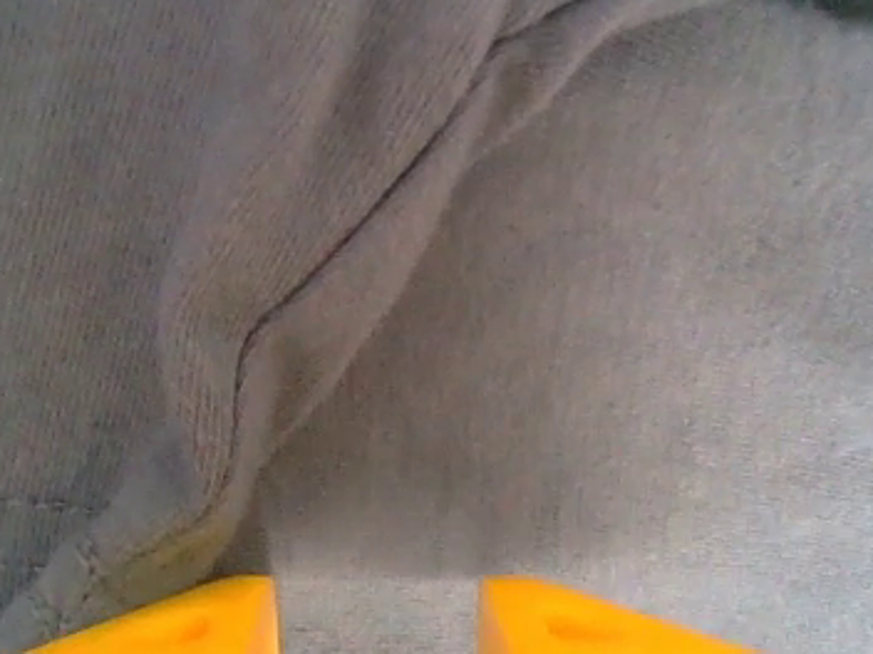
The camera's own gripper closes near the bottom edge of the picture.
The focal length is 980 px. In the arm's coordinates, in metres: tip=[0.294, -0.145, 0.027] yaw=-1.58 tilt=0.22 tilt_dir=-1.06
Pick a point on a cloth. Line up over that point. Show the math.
Cloth: at (338, 38)
Spot straight below the gripper: (361, 573)
Error right in the image ≈ -0.003 m
Error up in the image ≈ 0.055 m
Image right, in the arm's axes = (cos(yaw), sin(yaw)) = (cos(-1.58), sin(-1.58)) = (-0.009, -1.000)
Image up, in the arm's axes = (-sin(yaw), cos(yaw)) = (1.000, -0.009)
Move = error right × image right + error up × image up = -0.003 × (-0.009, -1.000) + 0.055 × (1.000, -0.009) = (0.055, 0.003) m
Target = tip + move = (0.294, -0.145) + (0.055, 0.003) = (0.349, -0.142) m
Distance to move = √(0.055² + 0.003²) = 0.055 m
Lined up already (within 0.02 m)? 0.055 ≥ 0.02, so no
